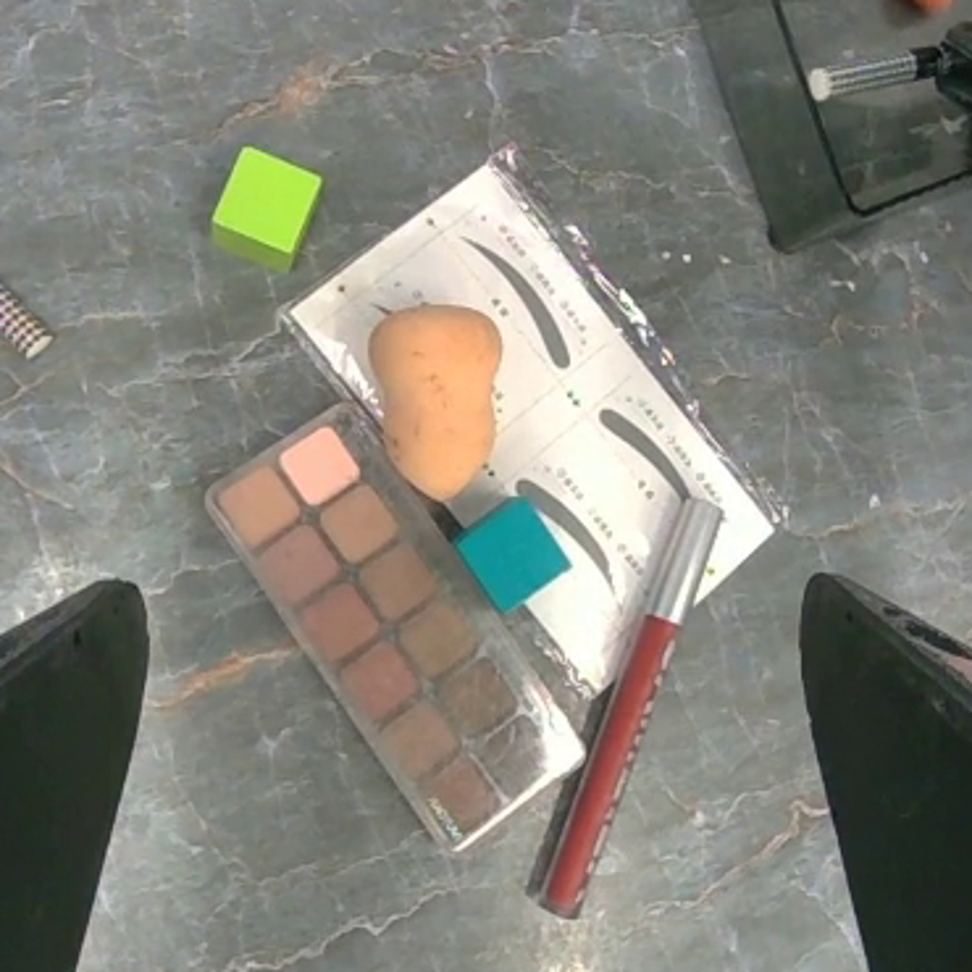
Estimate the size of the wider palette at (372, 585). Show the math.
Actual size ≈ 12.9 cm
Edge pixels: (277, 446), (522, 803)
Size in pixels = √((522 - 277)² + (803 - 446)²) = 433 px
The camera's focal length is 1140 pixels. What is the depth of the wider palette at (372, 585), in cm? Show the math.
Depth = focal length · actual size / size in pixels = 1140 · 12.9 / 433 = 34.0 cm
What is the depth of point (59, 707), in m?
0.117
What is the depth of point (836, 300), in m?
0.388
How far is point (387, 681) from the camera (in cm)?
33.4
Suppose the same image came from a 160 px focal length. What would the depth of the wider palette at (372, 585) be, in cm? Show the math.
Depth = focal length · actual size / size in pixels = 160 · 12.9 / 433 = 4.8 cm
